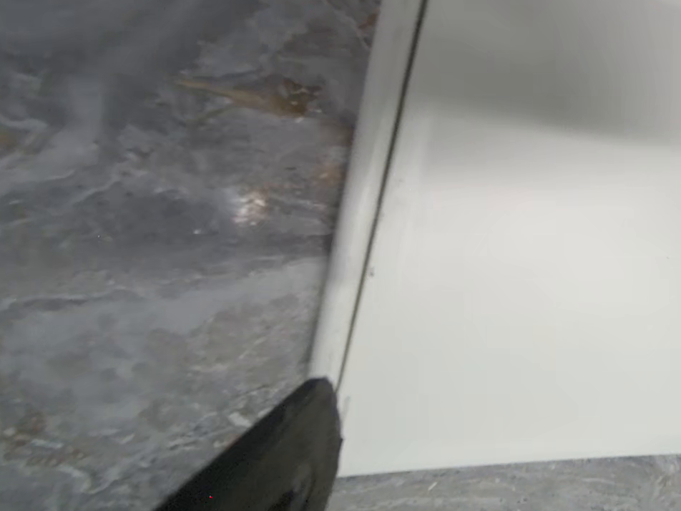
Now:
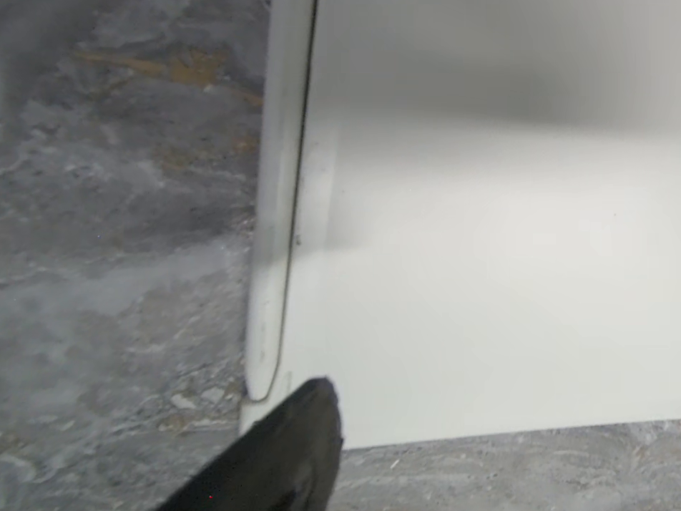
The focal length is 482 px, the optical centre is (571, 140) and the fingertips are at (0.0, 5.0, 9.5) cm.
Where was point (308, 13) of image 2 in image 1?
[407, 55]
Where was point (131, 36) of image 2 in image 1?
[232, 66]
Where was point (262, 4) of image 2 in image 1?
[360, 42]
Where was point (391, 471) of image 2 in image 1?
[428, 492]
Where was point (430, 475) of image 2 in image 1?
[464, 498]
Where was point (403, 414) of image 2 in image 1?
[442, 438]
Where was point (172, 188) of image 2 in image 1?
[254, 214]
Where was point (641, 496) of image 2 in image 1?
out of view
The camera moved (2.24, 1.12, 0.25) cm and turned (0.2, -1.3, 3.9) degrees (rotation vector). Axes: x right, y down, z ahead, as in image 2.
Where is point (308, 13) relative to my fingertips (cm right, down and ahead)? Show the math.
Same point in image 1: (407, 55)
Lens distortion: small
With the camera's turn undone = (407, 55) rotated by (-0.2, 1.3, -3.9) degrees = (414, 68)
Shift in x = 414 - 308 = 106 px
Pixels from centre = 414 - 571 = -157 px
Depth = (focal length · move right - pixels from centre · move ahead) / shift = (482 · 2.24 - (-157) · 0.25) / 106 = (1079.68 - (-39.25)) / 106 = 1118.93 / 106 = 10.6 cm
Right of the camera ≈ -5.8 cm
Down from the camera ≈ -2.6 cm
Offset = (right, down, depth) - fingertips = (-5.8, -2.6, 10.6) - (0.0, 5.0, 9.5) = (-5.8, -7.6, 1.1) cm
Would the fingertips close on that exact spot? no
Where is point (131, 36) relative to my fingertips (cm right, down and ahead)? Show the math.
Same point in image 1: (232, 66)
Lens distortion: small
With the camera's turn undone = (232, 66) rotated by (-0.2, 1.3, -3.9) degrees = (244, 91)
Shift in x = 244 - 131 = 113 px
Pixels from centre = 244 - 571 = -327 px
Depth = (focal length · move right - pixels from centre · move ahead) / shift = (482 · 2.24 - (-327) · 0.25) / 113 = (1079.68 - (-81.75)) / 113 = 1161.43 / 113 = 10.3 cm
Right of the camera = (x - centre x) · depth / focal length = (131 - 571) · 10.3 / 482 = -9.4 cm
Down from the camera = (y - centre y) · depth / focal length = (36 - 140) · 10.3 / 482 = -2.2 cm
Offset = (right, down, depth) - fingertips = (-9.4, -2.2, 10.3) - (0.0, 5.0, 9.5) = (-9.4, -7.2, 0.8) cm
Would the fingertips close on that exact spot? no
